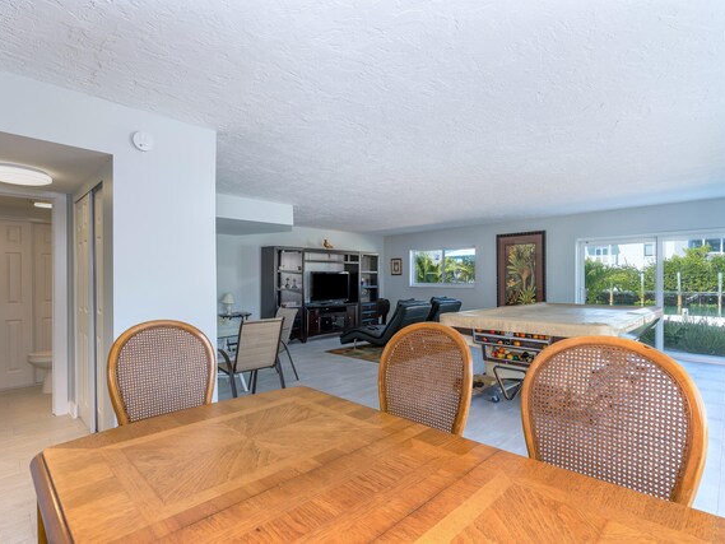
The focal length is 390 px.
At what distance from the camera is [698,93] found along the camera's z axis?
2.16 m

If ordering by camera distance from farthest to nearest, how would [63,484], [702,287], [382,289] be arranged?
1. [382,289]
2. [702,287]
3. [63,484]

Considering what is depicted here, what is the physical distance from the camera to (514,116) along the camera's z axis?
2.49m

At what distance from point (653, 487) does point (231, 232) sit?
624 centimetres

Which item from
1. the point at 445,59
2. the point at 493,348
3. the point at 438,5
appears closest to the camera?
the point at 438,5

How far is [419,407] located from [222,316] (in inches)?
214

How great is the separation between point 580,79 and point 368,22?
47.4 inches

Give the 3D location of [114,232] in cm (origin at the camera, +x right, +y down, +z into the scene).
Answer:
(-144, -23, 225)

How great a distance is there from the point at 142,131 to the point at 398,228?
20.2 ft

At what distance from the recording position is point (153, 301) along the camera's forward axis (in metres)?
2.38

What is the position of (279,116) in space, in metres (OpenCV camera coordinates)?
(-0.53, -1.00, 2.50)

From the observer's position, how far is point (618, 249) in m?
5.99

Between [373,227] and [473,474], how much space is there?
7.15 m

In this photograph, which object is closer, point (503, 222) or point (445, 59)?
point (445, 59)

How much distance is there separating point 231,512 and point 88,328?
2.77m

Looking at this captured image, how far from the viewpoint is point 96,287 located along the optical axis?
277cm

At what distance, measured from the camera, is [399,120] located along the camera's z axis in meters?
2.56

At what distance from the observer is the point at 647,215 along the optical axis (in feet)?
18.4

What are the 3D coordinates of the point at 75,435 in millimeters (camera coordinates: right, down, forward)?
(-2143, 1220, 2905)

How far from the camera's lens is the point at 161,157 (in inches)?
96.4

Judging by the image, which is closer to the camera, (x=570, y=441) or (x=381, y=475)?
(x=381, y=475)

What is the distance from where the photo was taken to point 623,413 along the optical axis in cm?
103

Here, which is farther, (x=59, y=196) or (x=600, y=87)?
(x=59, y=196)
